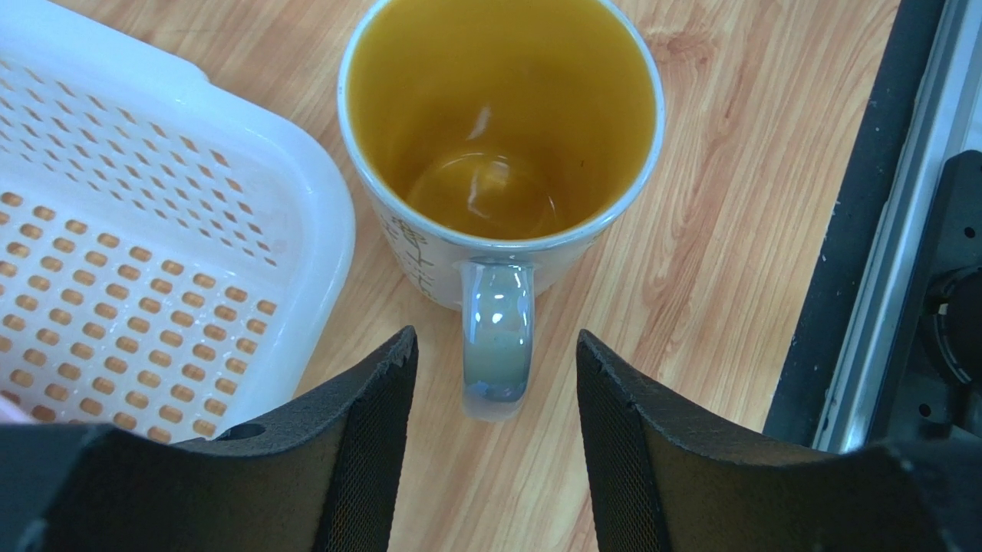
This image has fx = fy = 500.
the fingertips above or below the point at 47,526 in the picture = above
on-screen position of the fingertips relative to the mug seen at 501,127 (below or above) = below
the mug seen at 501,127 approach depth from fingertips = 96 millimeters
